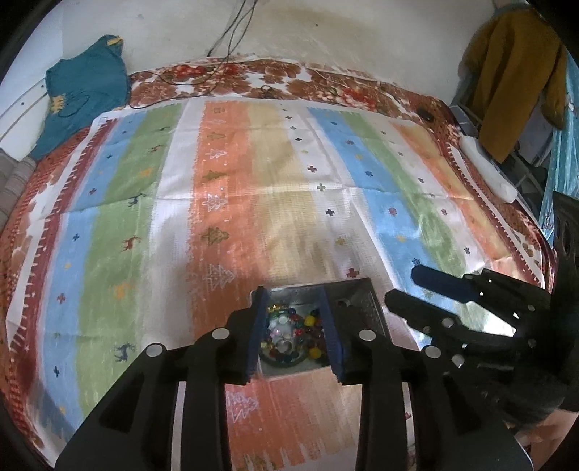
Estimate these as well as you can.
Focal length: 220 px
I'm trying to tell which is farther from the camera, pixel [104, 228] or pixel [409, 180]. pixel [409, 180]
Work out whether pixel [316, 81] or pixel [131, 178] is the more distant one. pixel [316, 81]
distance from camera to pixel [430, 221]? about 42.9cm
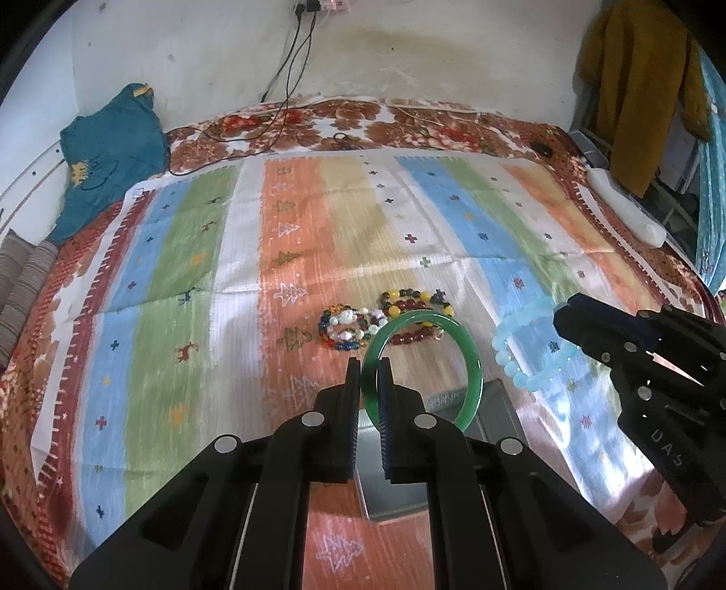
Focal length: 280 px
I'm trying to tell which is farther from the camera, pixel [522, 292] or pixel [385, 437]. pixel [522, 292]
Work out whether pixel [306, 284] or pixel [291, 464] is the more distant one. pixel [306, 284]
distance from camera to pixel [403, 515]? about 15.2cm
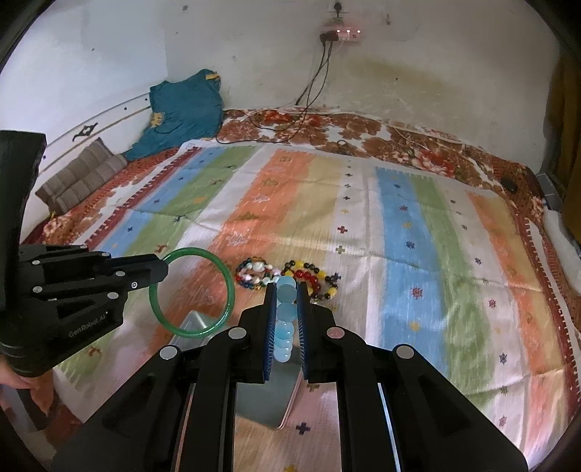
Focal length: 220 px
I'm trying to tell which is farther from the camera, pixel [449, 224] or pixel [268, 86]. pixel [268, 86]
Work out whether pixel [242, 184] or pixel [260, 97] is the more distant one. pixel [260, 97]
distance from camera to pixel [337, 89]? about 79.7cm
